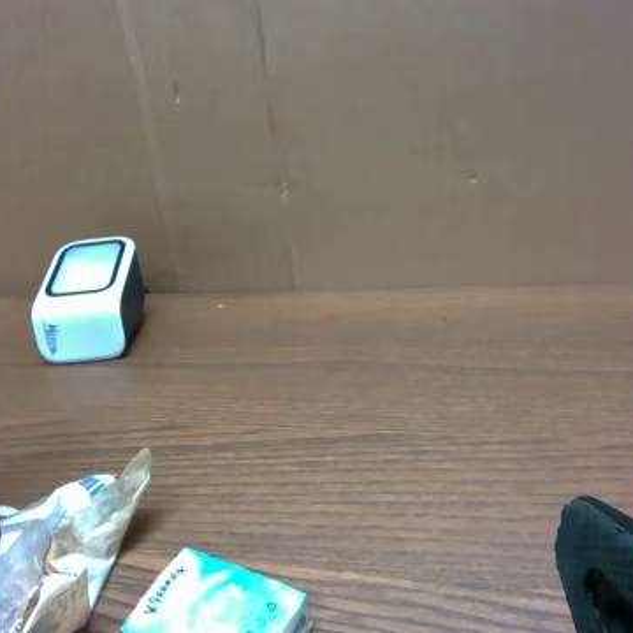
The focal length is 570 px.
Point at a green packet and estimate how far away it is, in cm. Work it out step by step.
Pixel: (208, 596)
Edge pixels: (148, 590), (301, 590)
Apparent size = 301 − 148 = 153 px
True size ≈ 7.5 cm
Distance = focal length × true size ÷ apparent size = 570 × 7.5 ÷ 153 = 27.9 cm
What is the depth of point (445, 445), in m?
0.384
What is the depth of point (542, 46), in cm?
49.2
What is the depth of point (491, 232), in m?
0.577
